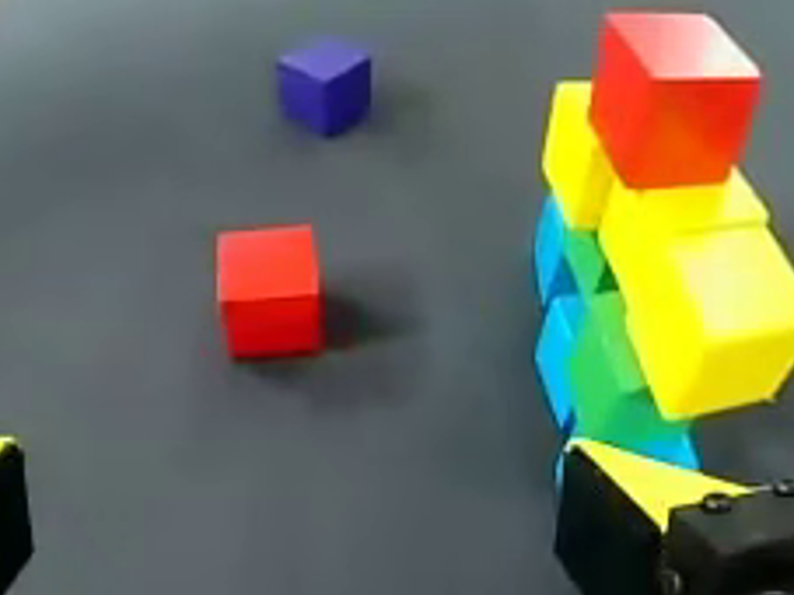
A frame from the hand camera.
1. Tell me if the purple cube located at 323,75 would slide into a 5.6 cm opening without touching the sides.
yes
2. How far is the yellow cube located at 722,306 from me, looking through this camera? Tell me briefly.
About 13 cm from the camera.
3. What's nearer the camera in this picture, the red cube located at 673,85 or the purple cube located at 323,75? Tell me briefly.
The red cube, by the look of it.
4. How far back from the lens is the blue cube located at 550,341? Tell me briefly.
22 cm from the camera.
